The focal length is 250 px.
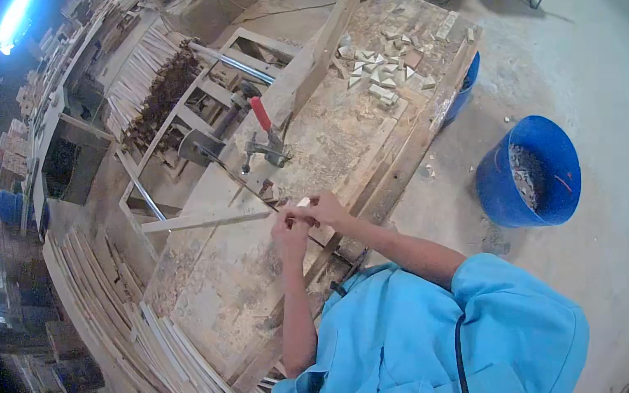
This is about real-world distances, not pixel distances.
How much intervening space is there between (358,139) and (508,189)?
1.175 metres

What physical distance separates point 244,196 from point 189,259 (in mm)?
325

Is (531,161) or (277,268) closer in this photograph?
(277,268)

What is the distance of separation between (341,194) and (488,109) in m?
1.689

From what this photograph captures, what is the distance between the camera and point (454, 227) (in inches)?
57.23

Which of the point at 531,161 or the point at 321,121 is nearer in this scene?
the point at 321,121

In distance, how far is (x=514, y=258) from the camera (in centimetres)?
129.7

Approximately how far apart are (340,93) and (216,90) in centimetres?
73.9

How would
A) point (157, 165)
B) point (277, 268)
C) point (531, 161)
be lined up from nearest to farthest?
1. point (277, 268)
2. point (531, 161)
3. point (157, 165)

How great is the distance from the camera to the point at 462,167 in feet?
4.911

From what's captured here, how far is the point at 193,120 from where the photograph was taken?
109.4 centimetres

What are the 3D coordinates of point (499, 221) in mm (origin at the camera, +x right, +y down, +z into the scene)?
(1188, 196, 1324)

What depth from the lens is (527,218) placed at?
4.109 feet

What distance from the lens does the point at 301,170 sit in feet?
2.419

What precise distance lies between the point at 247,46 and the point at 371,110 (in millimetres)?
1020

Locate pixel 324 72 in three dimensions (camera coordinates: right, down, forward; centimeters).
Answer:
(2.7, -40.4, 75.4)

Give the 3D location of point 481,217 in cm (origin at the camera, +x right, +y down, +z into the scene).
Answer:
(109.8, 16.8, 140.9)

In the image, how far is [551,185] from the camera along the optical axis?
1126mm

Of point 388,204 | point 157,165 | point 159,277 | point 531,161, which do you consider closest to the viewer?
point 388,204

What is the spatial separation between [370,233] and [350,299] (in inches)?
5.58

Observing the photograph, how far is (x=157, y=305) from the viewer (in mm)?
833

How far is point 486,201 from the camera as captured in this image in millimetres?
1358

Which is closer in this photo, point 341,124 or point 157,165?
point 341,124
